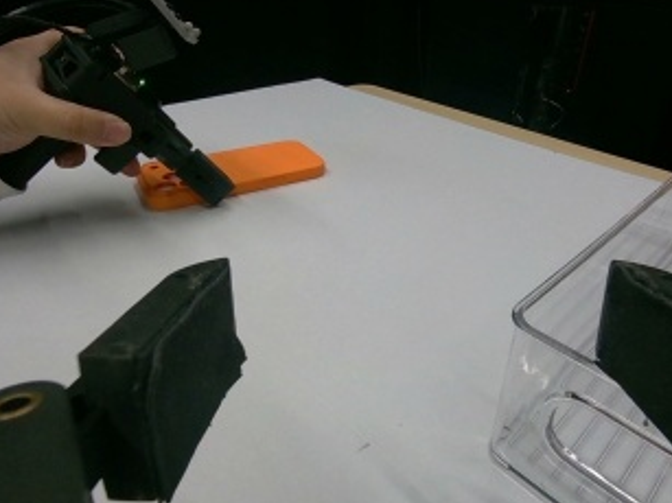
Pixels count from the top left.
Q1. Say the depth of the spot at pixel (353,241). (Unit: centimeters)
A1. Around 33.4 centimeters.

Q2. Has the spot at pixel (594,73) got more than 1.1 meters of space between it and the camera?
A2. Yes.

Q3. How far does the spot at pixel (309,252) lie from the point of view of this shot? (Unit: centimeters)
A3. 32.4 centimeters or so.

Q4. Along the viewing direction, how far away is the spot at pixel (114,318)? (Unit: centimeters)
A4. I'd say 27.2 centimeters.

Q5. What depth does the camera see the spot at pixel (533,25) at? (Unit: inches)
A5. The camera is 64.1 inches from the spot at pixel (533,25).

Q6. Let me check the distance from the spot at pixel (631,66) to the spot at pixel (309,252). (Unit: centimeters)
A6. Around 176.0 centimeters, point to point.

